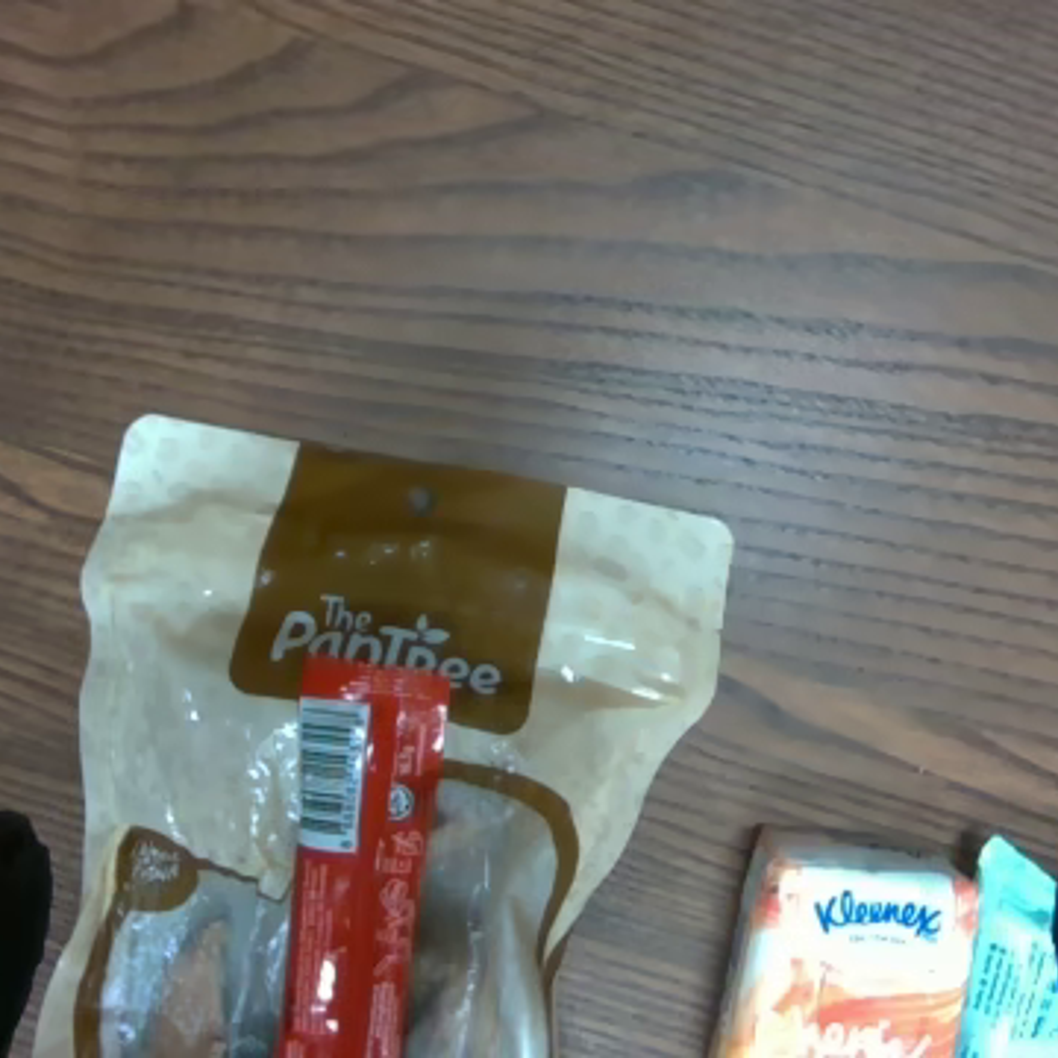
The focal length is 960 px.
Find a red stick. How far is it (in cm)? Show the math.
Position in the image: (357, 880)
Opposite edges: (297, 857), (420, 864)
Size in pixels = sqrt((420 - 297)^2 + (864 - 857)^2) = 123 px
Physical size ≈ 2.7 cm
Depth = focal length * physical size / size in pixels = 960 * 2.7 / 123 = 21.1 cm
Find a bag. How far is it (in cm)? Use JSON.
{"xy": [407, 589], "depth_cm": 22.9}
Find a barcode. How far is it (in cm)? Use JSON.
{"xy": [327, 771], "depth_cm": 21.2}
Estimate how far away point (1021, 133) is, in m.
0.25
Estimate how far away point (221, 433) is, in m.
0.24
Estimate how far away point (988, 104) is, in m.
0.25
